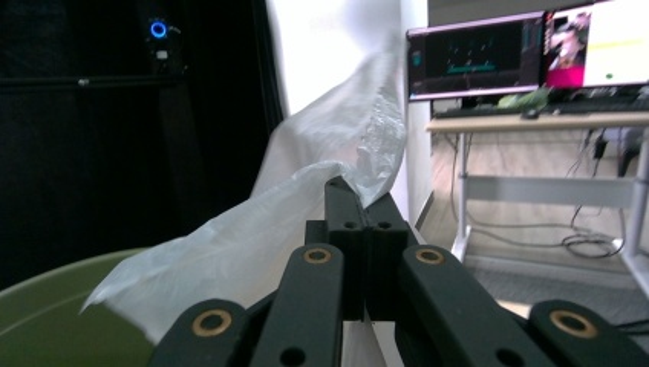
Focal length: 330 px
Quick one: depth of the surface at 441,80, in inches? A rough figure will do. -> 66in
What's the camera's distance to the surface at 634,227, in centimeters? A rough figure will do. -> 151cm
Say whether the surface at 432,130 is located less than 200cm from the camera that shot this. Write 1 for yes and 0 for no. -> 1
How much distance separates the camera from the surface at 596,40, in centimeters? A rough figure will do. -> 140cm
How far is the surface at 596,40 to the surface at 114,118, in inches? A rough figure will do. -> 80in
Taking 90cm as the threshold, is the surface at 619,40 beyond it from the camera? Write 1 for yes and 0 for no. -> 1
